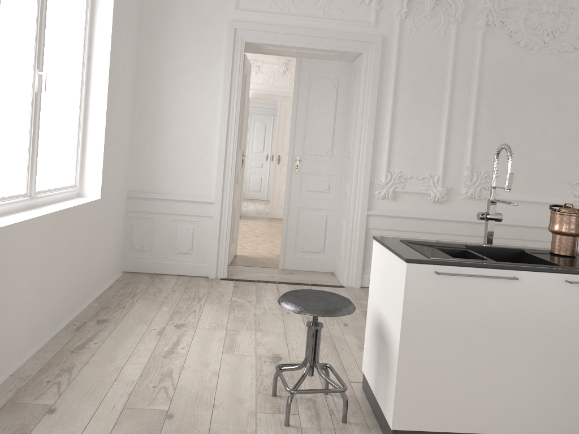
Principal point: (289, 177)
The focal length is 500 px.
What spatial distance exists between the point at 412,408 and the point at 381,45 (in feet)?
12.3

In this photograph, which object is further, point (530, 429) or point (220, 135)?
point (220, 135)

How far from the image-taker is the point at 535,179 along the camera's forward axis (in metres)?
5.30

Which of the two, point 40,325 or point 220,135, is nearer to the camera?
point 40,325

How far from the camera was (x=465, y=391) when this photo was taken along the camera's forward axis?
7.47ft

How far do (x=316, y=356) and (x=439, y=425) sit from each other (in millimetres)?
649

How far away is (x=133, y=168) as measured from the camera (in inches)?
197

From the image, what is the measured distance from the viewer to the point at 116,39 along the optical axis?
421 cm

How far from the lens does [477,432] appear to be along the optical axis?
7.52ft

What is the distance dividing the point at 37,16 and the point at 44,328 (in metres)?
1.97

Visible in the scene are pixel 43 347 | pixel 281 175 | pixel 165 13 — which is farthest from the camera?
pixel 281 175

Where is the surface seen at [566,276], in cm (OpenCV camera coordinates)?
(126, 45, 228)

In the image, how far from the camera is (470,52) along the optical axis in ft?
17.0

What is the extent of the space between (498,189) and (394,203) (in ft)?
3.71

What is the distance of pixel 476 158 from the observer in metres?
5.24

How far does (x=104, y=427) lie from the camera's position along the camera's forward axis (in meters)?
2.27

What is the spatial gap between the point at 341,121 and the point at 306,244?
146 cm

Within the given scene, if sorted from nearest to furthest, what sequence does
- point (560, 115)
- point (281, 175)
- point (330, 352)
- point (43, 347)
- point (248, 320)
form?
point (43, 347) → point (330, 352) → point (248, 320) → point (560, 115) → point (281, 175)

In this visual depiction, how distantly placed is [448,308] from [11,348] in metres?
2.32

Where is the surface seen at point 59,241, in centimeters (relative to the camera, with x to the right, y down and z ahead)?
(-152, 42, 331)

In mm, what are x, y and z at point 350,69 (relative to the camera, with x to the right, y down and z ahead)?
(690, -1225, 5676)

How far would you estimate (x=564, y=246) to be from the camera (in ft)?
8.86

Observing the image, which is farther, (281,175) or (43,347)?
(281,175)
